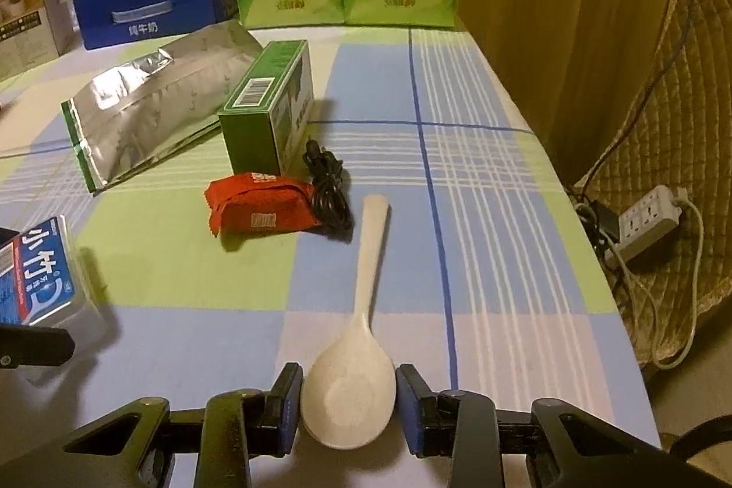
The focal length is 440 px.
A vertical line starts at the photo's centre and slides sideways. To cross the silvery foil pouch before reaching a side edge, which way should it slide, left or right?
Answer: left
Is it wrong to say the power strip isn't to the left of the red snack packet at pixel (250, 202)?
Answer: no
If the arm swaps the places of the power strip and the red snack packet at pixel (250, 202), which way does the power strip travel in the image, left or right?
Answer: left
